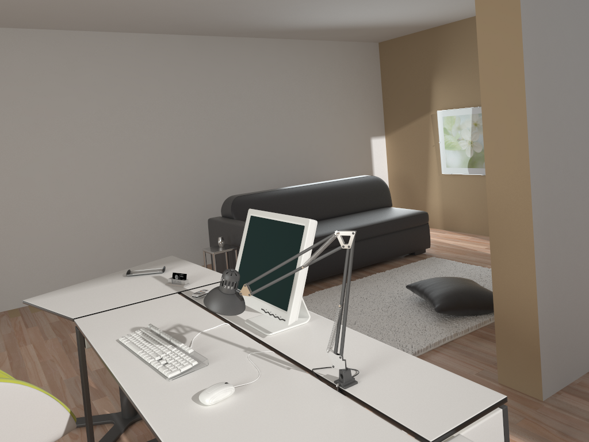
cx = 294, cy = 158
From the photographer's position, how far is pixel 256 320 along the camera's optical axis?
2032 millimetres

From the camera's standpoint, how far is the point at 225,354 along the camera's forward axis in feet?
5.76

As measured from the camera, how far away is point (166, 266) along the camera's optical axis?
3.08m

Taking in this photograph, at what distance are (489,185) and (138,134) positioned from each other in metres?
3.86

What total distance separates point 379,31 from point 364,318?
3.96 m

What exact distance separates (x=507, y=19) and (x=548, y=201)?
934 millimetres

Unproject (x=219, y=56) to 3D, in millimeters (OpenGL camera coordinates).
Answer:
(-879, 1190, -5927)

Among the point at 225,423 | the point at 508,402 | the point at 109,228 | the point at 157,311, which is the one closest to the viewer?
the point at 225,423

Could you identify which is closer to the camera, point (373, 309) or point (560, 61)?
point (560, 61)

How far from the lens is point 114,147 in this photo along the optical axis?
17.3ft

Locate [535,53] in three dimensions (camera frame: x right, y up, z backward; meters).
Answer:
(1.19, 0.52, -2.50)

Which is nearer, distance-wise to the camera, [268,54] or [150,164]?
[150,164]

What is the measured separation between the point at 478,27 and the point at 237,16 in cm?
291

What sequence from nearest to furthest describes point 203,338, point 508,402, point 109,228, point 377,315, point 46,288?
1. point 203,338
2. point 508,402
3. point 377,315
4. point 46,288
5. point 109,228

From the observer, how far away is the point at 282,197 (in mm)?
5307

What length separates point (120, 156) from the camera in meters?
5.30

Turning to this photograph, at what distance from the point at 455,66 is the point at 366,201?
2051mm

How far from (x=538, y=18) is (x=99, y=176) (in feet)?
14.0

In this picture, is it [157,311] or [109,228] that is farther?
[109,228]

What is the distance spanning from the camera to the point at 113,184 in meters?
5.26

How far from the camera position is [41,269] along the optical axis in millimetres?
4884

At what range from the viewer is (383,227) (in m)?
5.13

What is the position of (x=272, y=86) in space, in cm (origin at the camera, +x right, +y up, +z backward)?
(-28, 90, -633)
